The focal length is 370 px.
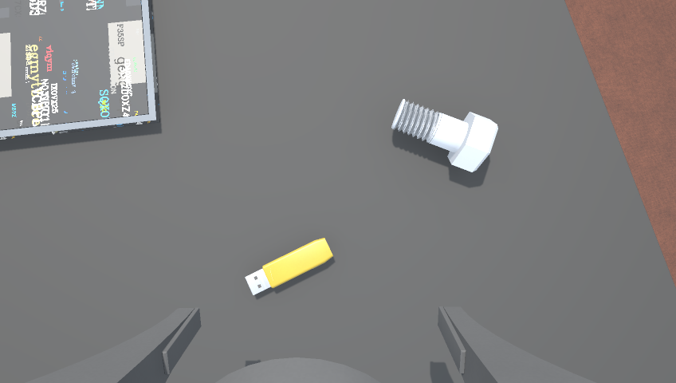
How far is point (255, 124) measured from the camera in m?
0.239

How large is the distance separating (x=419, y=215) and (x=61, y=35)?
247 millimetres

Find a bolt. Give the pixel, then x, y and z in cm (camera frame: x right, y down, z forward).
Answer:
(450,133), at (6.6, -3.4, 21.7)

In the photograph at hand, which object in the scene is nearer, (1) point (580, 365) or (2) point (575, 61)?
(1) point (580, 365)

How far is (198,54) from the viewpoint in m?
0.244

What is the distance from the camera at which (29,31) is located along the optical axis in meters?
0.224

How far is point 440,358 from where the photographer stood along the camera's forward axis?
0.735 ft

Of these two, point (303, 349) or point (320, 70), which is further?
point (320, 70)

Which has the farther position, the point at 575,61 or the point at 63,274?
the point at 575,61

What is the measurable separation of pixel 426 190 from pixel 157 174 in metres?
0.171

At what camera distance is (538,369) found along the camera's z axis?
0.100 m

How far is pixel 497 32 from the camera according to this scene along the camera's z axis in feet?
0.833

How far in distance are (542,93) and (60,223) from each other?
0.321 metres

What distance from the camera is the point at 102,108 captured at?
0.721ft

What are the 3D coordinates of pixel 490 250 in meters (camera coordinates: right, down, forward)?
(0.097, 0.038, 0.234)

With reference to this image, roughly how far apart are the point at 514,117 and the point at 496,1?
85mm

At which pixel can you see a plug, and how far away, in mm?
(289, 266), 218 mm

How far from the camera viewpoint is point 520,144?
244mm

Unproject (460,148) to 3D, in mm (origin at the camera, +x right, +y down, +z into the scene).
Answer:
(73, -26, 218)
